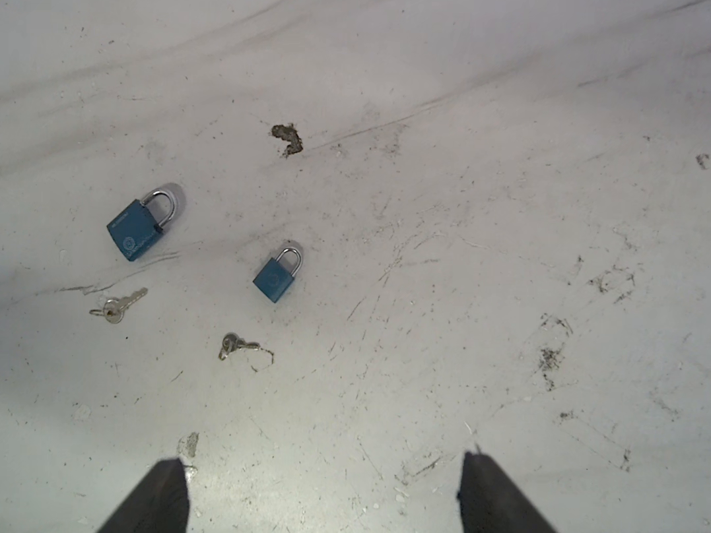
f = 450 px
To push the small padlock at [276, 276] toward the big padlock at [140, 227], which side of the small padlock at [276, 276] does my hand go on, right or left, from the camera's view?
Right.

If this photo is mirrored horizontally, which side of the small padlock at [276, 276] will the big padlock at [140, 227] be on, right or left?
Right.

